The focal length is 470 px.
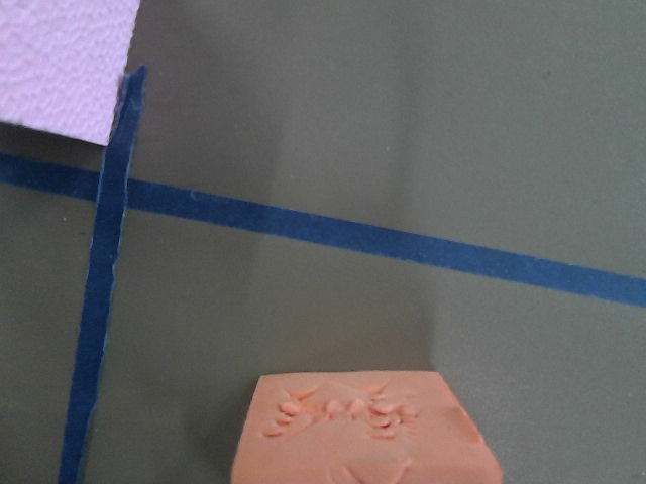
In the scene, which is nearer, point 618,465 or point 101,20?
point 101,20

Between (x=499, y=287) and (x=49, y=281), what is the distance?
15.3cm

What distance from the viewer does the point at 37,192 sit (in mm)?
155

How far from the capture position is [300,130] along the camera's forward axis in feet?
0.51

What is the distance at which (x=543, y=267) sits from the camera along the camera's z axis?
0.16 metres

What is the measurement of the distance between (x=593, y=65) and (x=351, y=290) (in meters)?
0.11

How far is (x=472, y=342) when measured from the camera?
16.3cm

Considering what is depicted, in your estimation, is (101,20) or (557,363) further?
(557,363)

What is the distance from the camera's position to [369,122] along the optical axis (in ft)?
0.51

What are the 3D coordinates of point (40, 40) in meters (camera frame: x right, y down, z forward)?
(-0.064, -0.046, 0.106)

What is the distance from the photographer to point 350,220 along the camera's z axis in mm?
158

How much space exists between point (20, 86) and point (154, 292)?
0.252 ft

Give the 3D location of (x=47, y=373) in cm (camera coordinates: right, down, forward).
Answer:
(-9.5, 4.5, 16.1)

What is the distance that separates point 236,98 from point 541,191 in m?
0.11

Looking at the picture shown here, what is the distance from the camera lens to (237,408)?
0.16m

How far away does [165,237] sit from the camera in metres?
0.16

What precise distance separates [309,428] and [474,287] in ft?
0.25

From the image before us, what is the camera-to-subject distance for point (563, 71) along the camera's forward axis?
15.4cm

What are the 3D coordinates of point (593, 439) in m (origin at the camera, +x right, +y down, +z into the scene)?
(0.097, 0.070, 0.168)

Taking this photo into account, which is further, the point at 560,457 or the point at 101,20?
the point at 560,457

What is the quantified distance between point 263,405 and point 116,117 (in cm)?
10.2
